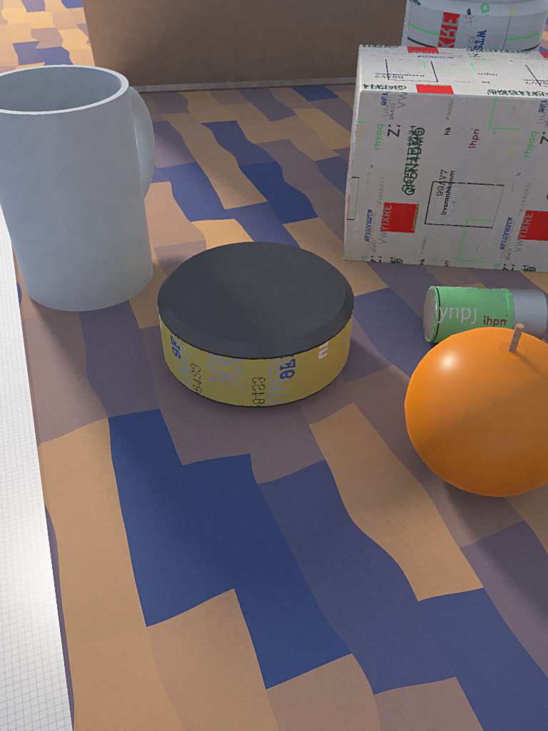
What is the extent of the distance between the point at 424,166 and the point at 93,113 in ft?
0.52

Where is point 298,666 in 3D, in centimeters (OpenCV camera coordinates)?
(0.7, 8.8, 18.2)

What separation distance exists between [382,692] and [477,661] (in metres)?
0.03

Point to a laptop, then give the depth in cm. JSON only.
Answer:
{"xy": [237, 41], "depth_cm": 53.3}

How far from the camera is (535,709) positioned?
17.4 centimetres

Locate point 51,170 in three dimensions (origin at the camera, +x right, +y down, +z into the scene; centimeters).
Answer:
(-9.4, -8.3, 26.5)

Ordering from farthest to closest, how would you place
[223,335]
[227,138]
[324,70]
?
[324,70]
[227,138]
[223,335]

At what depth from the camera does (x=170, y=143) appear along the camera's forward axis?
0.48 meters

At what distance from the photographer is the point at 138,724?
0.17m

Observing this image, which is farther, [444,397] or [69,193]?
[69,193]

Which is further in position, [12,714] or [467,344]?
[12,714]

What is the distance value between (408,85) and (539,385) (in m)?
0.17

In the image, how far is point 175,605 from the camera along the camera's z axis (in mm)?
196

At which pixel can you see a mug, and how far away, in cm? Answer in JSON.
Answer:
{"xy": [76, 184], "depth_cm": 27.1}

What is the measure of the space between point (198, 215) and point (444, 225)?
151 millimetres

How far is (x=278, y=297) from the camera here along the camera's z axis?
263 mm

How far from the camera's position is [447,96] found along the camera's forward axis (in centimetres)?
28.9

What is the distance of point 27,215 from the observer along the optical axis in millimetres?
280

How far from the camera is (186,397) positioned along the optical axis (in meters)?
0.27
